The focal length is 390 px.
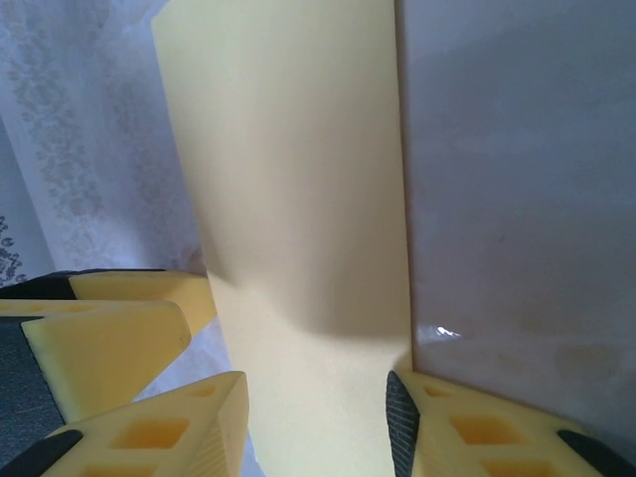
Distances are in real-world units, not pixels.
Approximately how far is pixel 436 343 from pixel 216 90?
0.310ft

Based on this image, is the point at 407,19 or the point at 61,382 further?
the point at 61,382

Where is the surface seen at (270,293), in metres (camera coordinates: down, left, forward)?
(0.017, 0.016, 0.129)

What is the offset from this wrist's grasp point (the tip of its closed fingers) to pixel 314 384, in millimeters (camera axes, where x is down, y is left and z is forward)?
(10, 2, 33)

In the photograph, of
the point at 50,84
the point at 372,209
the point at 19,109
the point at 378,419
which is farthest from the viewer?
the point at 19,109

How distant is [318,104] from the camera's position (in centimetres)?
8.9

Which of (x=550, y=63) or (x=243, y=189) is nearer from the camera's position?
(x=550, y=63)

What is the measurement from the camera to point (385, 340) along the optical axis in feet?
0.313

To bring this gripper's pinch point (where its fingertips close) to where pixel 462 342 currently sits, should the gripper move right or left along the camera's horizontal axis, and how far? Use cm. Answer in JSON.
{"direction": "right", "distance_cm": 2.9}

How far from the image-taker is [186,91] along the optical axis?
0.431 feet

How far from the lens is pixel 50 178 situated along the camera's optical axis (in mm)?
390

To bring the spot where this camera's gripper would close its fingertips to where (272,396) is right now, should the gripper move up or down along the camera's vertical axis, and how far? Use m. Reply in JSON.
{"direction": "down", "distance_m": 0.024}

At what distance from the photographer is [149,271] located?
175 millimetres

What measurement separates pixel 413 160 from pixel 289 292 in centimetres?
6.1

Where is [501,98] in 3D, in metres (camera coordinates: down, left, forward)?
(-0.022, -0.029, 0.060)

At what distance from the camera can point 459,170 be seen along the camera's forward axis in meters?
0.069

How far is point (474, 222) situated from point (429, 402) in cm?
3.4

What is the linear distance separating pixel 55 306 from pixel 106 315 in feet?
0.071

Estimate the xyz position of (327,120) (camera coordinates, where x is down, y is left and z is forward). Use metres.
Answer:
(-0.028, -0.002, 0.088)

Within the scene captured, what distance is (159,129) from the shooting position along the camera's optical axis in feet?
0.516

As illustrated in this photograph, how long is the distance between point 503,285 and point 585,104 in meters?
0.031

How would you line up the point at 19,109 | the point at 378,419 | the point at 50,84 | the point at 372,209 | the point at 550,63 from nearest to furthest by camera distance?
the point at 550,63, the point at 372,209, the point at 378,419, the point at 50,84, the point at 19,109

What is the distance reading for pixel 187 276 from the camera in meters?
0.165

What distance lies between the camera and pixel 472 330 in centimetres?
7.7

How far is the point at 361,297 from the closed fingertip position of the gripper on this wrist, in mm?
24

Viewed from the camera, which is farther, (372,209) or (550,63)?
(372,209)

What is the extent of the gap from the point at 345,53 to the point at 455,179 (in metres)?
0.035
